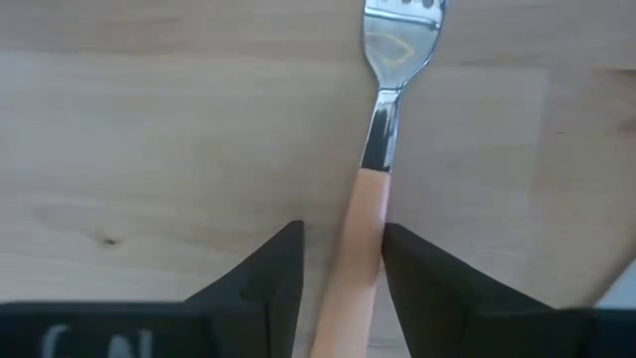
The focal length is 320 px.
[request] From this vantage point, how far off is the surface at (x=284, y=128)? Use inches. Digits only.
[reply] 3.8
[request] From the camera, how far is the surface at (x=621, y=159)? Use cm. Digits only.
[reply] 9.5
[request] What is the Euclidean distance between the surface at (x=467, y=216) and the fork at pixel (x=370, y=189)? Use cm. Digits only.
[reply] 3.1
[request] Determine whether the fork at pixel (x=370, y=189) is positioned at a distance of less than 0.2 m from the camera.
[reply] Yes
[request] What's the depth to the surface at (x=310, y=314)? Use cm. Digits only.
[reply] 10.4
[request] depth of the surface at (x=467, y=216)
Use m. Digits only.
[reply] 0.099
